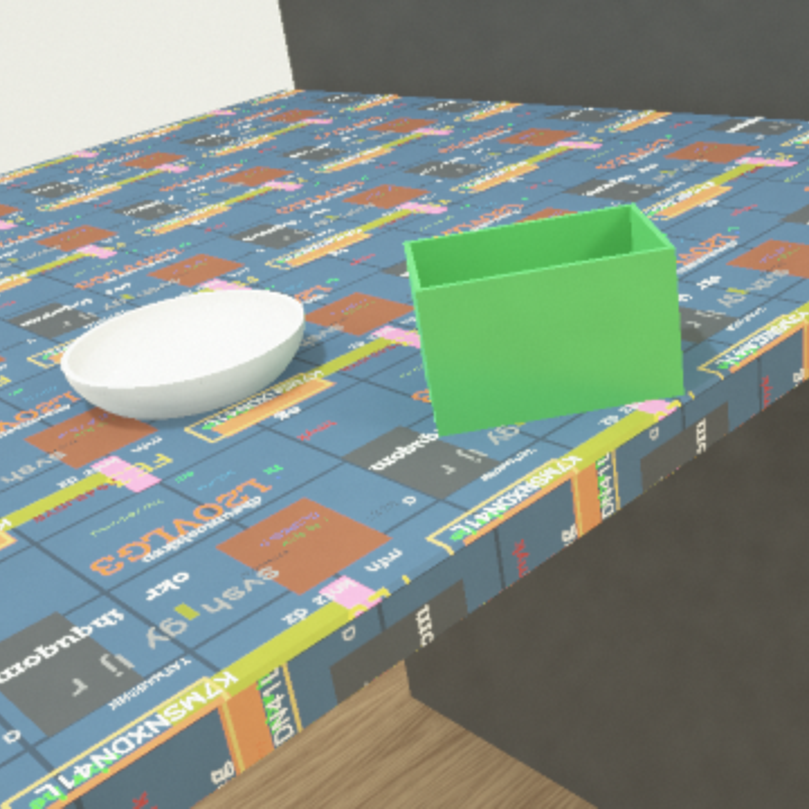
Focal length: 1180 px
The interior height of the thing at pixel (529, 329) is 5.9 centimeters.
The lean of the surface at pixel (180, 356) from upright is 90°.
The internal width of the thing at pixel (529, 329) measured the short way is 5.8 centimeters.
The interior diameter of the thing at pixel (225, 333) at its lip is 10.8 centimeters.
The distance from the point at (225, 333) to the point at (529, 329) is 20.4 centimeters.
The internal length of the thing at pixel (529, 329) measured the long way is 9.4 centimeters.
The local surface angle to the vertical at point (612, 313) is 0°.
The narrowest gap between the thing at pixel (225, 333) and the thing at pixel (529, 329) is 5.9 centimeters.
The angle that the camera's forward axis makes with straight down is 65°.
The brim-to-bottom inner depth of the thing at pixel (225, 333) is 1.9 centimeters.
